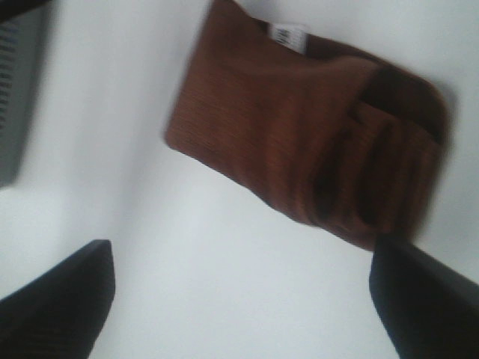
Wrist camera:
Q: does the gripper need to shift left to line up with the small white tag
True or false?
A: false
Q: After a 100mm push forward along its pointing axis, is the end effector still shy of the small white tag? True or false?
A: true
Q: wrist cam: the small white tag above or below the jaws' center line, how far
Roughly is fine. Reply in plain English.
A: Looks like 64mm up.
